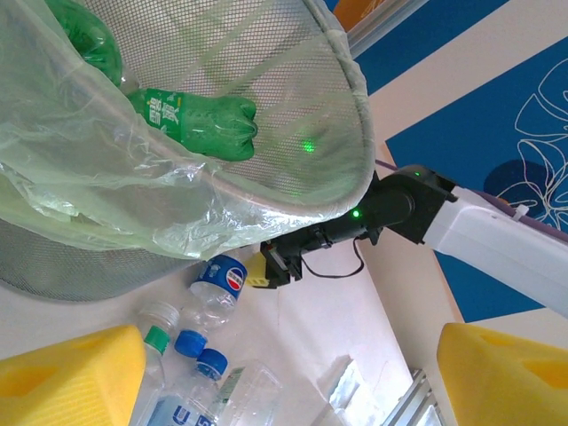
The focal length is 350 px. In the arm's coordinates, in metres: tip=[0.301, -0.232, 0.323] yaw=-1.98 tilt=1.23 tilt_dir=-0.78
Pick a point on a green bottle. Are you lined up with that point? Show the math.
Green bottle: pixel (217, 128)
Where the gripper would land if lowered straight down: (11, 423)
Gap right in the picture ≈ 0.035 m
Gap up in the picture ≈ 0.217 m
Picture right, in the arm's axes = (cos(yaw), sin(yaw)) = (cos(-1.98), sin(-1.98)) = (-0.398, -0.917)
Picture up, in the arm's axes = (-sin(yaw), cos(yaw)) = (0.917, -0.398)
Move = gap right × picture right + gap up × picture up = 0.035 × (-0.398, -0.917) + 0.217 × (0.917, -0.398) = (0.185, -0.118) m
New position = tip + move = (0.301, -0.232) + (0.185, -0.118) = (0.486, -0.350) m
Distance to move = √(0.185² + (-0.118)²) = 0.219 m
Lined up (within 0.02 m)? 0.219 ≥ 0.02, so no
